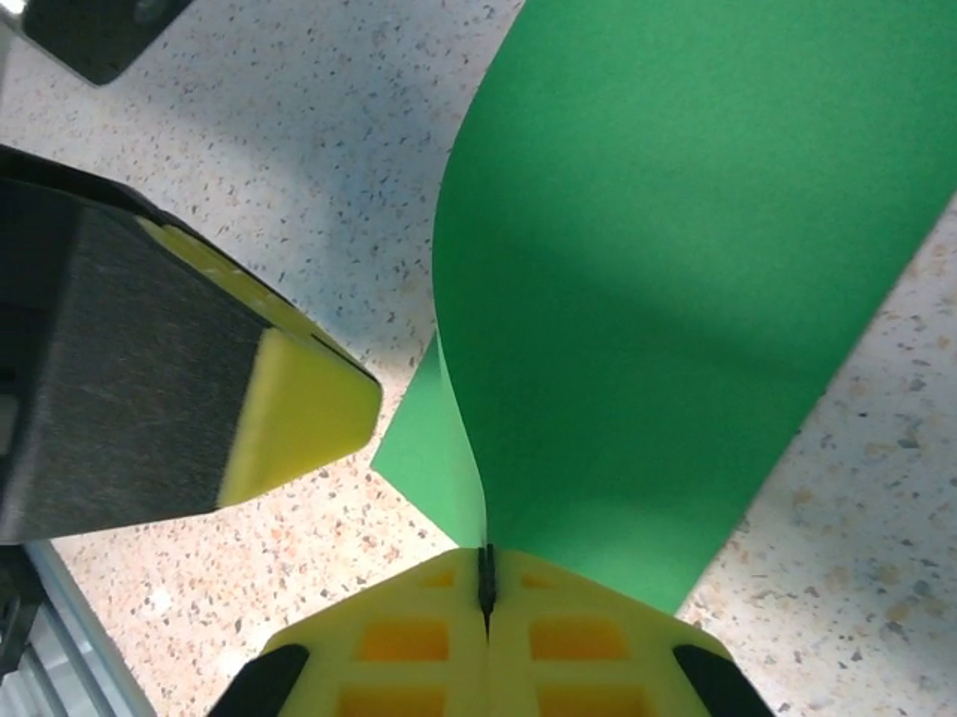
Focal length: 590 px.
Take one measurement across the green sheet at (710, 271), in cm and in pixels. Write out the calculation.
Actual span ≈ 12.1 cm
Edges: (444, 181), (864, 324)
Span in the image = √((864 − 444)² + (324 − 181)²) = 444 px
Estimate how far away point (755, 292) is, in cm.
13.2
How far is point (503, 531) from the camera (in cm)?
16.2
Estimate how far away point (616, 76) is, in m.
0.15
